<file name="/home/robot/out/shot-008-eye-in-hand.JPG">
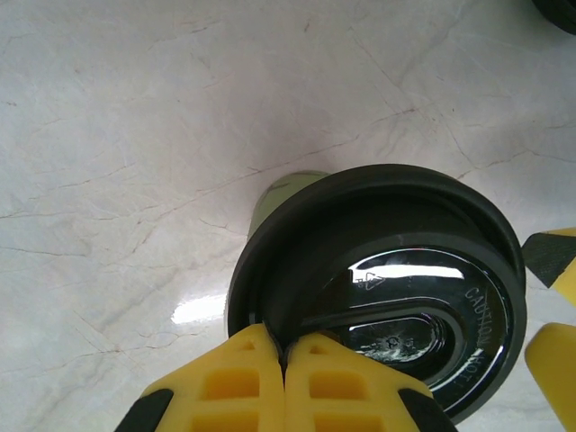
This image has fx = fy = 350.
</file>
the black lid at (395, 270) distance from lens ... 84 millimetres.
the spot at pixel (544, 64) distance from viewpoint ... 208 millimetres.
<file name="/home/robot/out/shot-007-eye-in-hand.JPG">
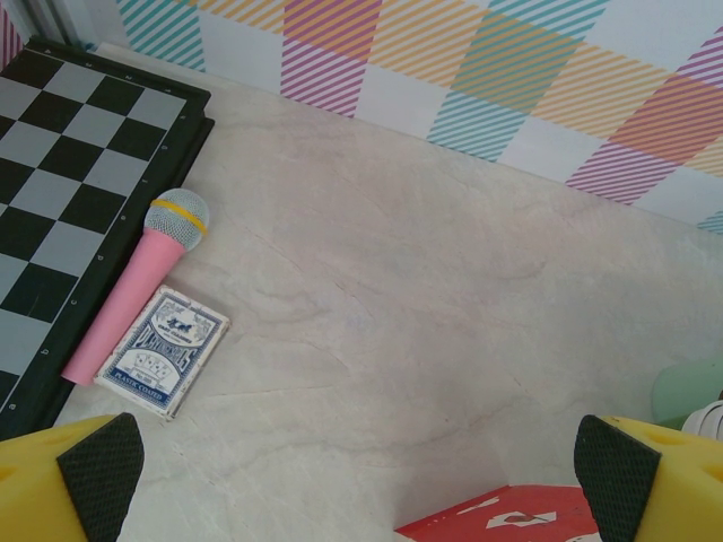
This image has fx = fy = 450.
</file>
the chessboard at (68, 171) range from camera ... 377 millimetres.
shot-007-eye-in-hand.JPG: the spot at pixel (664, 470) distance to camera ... 69 millimetres.
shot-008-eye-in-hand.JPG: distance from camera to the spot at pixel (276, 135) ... 202 millimetres.
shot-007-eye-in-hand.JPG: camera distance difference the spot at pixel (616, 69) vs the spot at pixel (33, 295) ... 65 millimetres.
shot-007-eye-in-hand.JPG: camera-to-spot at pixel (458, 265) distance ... 457 millimetres.
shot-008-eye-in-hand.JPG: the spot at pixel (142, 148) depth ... 195 millimetres.
